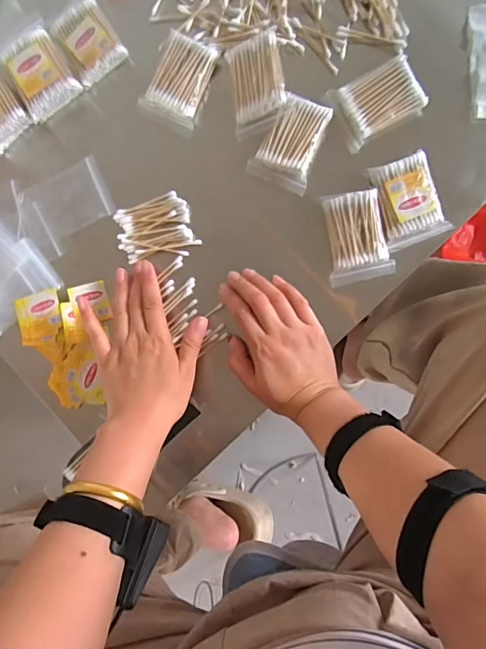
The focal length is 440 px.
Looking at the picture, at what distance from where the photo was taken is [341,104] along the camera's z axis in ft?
1.458

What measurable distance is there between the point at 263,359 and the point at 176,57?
326 mm

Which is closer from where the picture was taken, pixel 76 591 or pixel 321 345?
pixel 76 591

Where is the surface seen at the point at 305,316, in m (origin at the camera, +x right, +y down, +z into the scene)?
(0.063, -0.008, 0.441)

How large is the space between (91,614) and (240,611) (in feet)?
0.584

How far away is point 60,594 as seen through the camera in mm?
285

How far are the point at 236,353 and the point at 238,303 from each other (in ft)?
0.168

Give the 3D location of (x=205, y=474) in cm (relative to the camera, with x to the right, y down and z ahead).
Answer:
(-7.6, 30.4, 89.0)

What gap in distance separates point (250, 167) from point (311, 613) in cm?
41.4

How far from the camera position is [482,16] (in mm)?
441

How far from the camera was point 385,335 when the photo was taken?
0.646 m

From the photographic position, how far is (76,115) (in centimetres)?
48.9

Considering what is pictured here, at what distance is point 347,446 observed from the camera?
1.182 feet

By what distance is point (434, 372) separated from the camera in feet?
1.450

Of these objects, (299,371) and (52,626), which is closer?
(52,626)

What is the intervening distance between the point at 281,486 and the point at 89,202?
68.5 centimetres

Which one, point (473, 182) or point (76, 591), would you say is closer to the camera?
point (76, 591)

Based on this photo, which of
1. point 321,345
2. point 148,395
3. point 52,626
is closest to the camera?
point 52,626

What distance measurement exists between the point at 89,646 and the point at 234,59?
20.29 inches

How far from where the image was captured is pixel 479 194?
44.8 centimetres

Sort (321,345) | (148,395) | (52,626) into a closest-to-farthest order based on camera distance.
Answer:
(52,626)
(148,395)
(321,345)

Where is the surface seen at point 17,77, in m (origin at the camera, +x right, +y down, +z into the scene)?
(-0.229, -0.251, 0.444)

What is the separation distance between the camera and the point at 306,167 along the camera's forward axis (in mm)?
447
